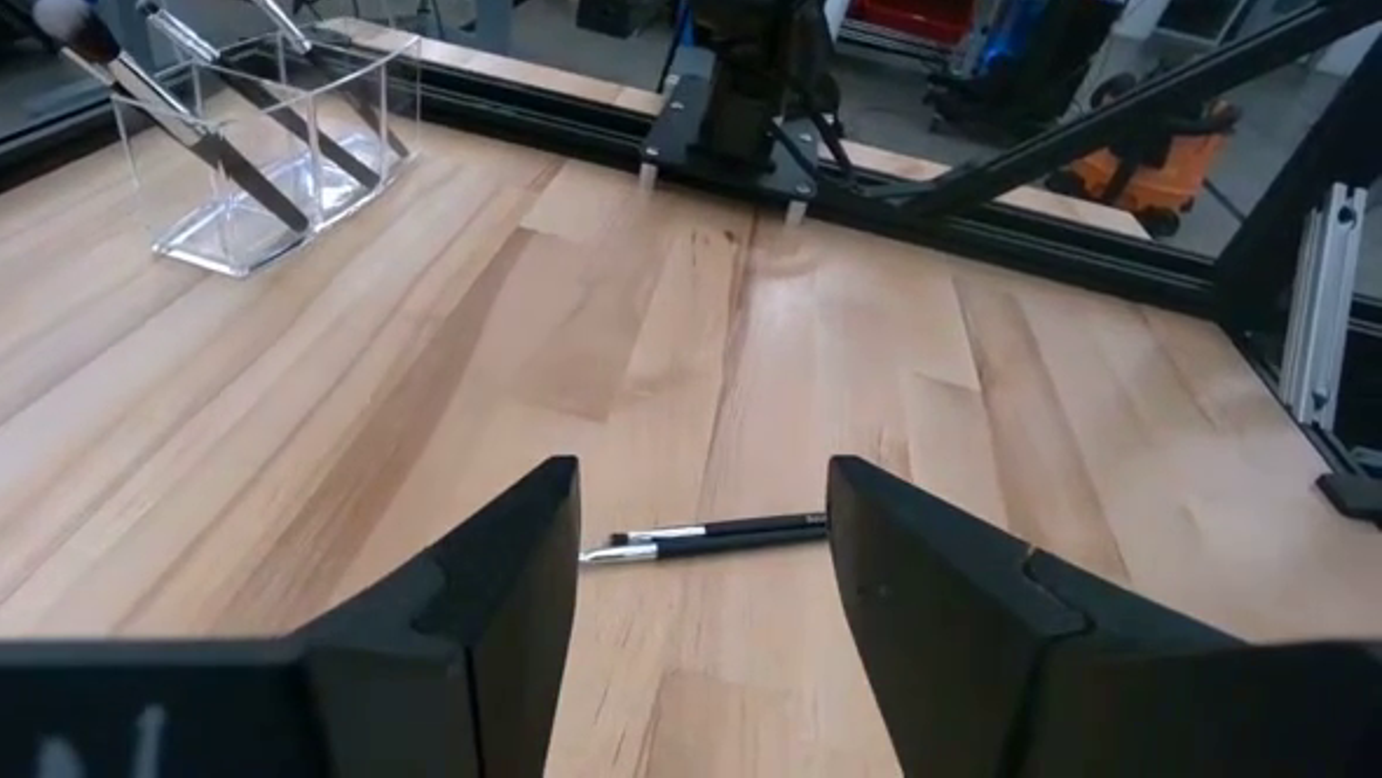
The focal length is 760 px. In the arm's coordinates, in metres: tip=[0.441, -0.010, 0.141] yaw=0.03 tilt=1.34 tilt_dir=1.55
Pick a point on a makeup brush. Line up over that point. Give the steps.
Makeup brush: pixel (66, 19)
Going straight down, the gripper lands: below the picture
Error right in the picture ≈ -0.234 m
Error up in the picture ≈ 0.238 m
Picture right, in the arm's axes = (cos(yaw), sin(yaw)) = (cos(0.03), sin(0.03)) = (1.000, 0.030)
Picture up, in the arm's axes = (-sin(yaw), cos(yaw)) = (-0.030, 1.000)
Move = error right · picture right + error up · picture up = -0.234 · (1.000, 0.030) + 0.238 · (-0.030, 1.000) = (-0.241, 0.231) m
New position = tip + move = (0.441, -0.010) + (-0.241, 0.231) = (0.200, 0.221) m
Distance to move = √((-0.241)² + 0.231²) = 0.334 m
Lined up before the move (within 0.02 m)? 0.334 ≥ 0.02, so no
